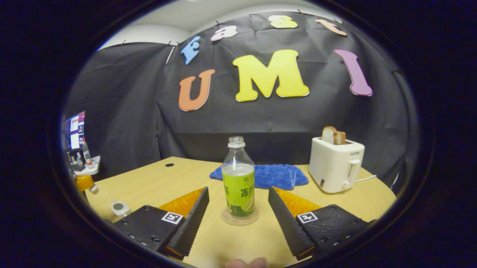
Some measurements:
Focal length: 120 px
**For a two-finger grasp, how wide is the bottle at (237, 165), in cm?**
5.7

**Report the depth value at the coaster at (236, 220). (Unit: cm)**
21.5

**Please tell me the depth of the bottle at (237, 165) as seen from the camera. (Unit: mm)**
201

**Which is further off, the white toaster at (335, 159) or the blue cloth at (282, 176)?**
blue cloth

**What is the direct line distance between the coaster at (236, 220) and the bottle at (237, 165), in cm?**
16.9

